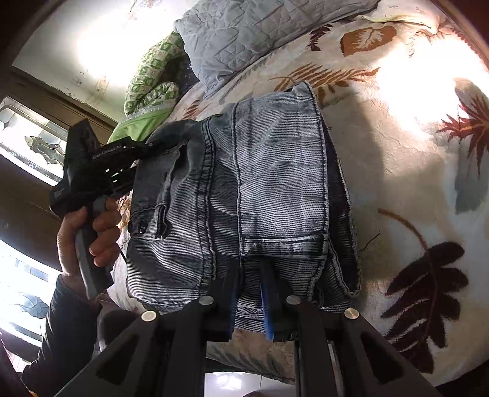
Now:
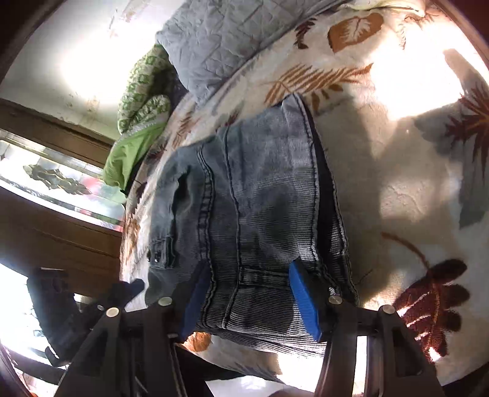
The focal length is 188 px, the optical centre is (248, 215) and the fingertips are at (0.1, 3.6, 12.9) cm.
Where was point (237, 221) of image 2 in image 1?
[238, 189]
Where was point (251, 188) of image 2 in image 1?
[258, 153]
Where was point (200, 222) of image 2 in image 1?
[199, 188]
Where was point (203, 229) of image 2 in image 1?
[202, 195]
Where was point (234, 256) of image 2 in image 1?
[235, 225]
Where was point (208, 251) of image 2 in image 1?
[206, 218]
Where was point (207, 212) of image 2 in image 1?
[208, 179]
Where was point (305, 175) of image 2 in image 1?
[313, 143]
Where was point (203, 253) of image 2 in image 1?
[200, 221]
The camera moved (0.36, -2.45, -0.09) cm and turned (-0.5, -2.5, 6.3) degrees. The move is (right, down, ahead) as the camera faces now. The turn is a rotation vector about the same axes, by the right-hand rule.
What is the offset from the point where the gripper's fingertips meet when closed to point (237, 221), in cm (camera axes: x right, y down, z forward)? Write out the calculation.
In image 1: (238, 189)
Lens distortion: small
Without the rotation = (238, 189) rotated by (0.5, 2.5, -6.3) degrees = (243, 188)
Shift in y = 188 - 221 = -33 px
Pixels from centre = 188 - 215 = -27 px
Depth = (focal length × move down - pixels from centre × move ahead) / shift = (188 × (-2.45) - (-27) × (-0.09)) / (-33) = (-460.6 - 2.43) / (-33) = -463.03 / (-33) = 14.0 cm
Right of the camera = (x - centre x) × depth / focal length = (237 - 248) × 14.0 / 188 = -0.8 cm
Down from the camera = (y - centre y) × depth / focal length = (221 - 215) × 14.0 / 188 = 0.4 cm
From the fingertips = (right, down, depth) - fingertips = (-0.8, 0.4, 14.0) - (0.1, 3.6, 12.9) = (-0.9, -3.2, 1.1) cm
Would closing now pinch that exact spot? no
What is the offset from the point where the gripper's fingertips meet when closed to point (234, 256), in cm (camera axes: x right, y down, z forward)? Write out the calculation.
In image 1: (235, 225)
Lens distortion: small
Without the rotation = (235, 225) rotated by (0.5, 2.5, -6.3) degrees = (244, 224)
Shift in y = 224 - 256 = -32 px
Pixels from centre = 224 - 215 = 9 px
Depth = (focal length × move down - pixels from centre × move ahead) / shift = (188 × (-2.45) - 9 × (-0.09)) / (-32) = (-460.6 - (-0.81)) / (-32) = -459.79 / (-32) = 14.4 cm
Right of the camera = (x - centre x) × depth / focal length = (234 - 248) × 14.4 / 188 = -1.1 cm
Down from the camera = (y - centre y) × depth / focal length = (256 - 215) × 14.4 / 188 = 3.1 cm
From the fingertips = (right, down, depth) - fingertips = (-1.1, 3.1, 14.4) - (0.1, 3.6, 12.9) = (-1.2, -0.5, 1.5) cm
Would closing now pinch that exact spot? no
